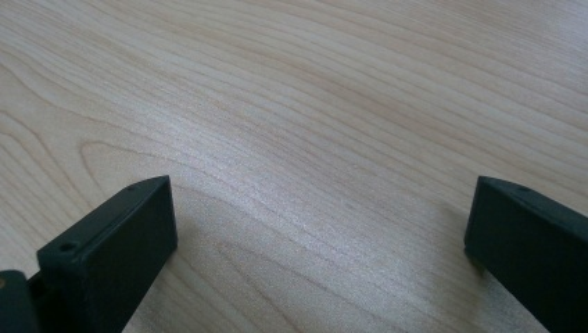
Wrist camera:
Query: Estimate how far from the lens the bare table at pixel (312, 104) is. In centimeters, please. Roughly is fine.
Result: about 12 centimeters
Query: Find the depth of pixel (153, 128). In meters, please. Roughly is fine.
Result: about 0.12 meters
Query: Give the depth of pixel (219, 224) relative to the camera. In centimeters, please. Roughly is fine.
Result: about 10 centimeters
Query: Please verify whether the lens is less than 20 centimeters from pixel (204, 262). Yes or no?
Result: yes
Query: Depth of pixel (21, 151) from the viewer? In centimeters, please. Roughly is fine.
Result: about 11 centimeters
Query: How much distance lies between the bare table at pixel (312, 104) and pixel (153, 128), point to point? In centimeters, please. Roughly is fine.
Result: about 6 centimeters
